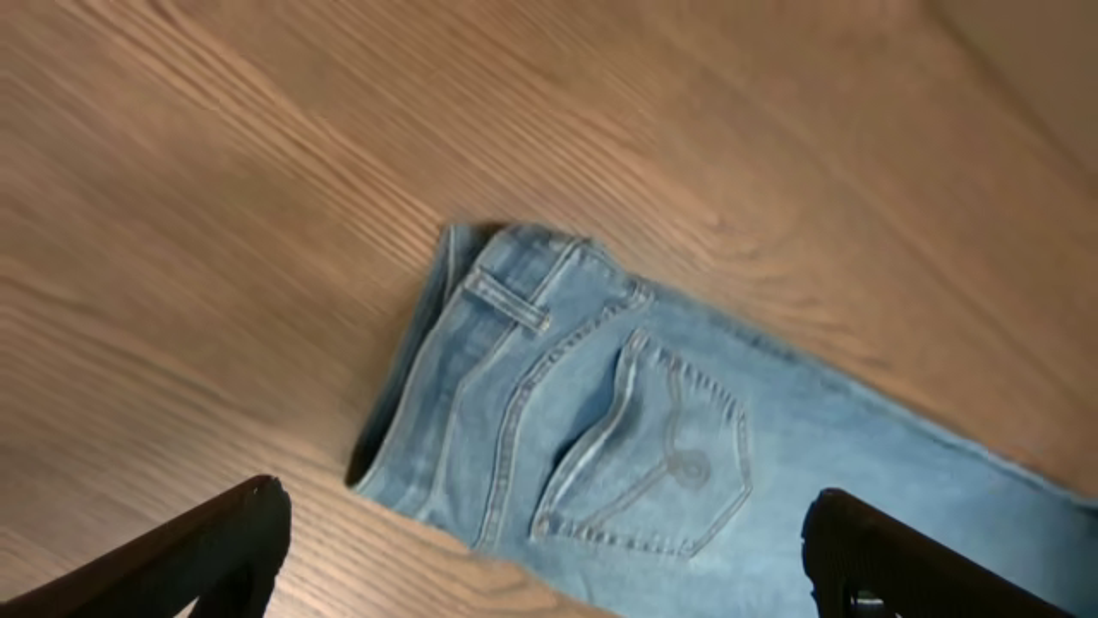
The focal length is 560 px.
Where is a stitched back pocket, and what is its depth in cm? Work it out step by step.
Location: (645, 491)
Opposite edges: (615, 545), (710, 378)
Size in the image = sqrt((710 - 615)**2 + (545 - 378)**2) = 192 px
Actual size ~ 13.5 cm
Distance from the camera = focal length * actual size / size in the image = 560 * 13.5 / 192 = 39.4 cm
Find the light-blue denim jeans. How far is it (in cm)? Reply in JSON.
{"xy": [604, 431], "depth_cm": 38.1}
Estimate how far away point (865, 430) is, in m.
0.434
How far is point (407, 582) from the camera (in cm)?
35.3
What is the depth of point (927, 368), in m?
0.448
